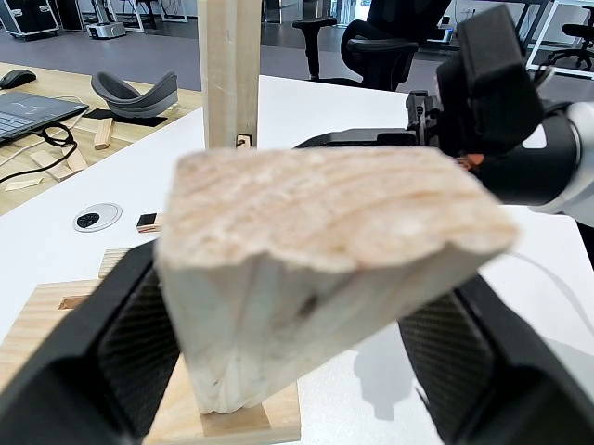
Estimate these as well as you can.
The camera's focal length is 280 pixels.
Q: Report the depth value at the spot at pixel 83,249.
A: Around 332 mm.
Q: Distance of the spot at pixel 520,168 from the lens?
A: Estimated at 158 mm.
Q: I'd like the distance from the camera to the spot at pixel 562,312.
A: Estimated at 273 mm.
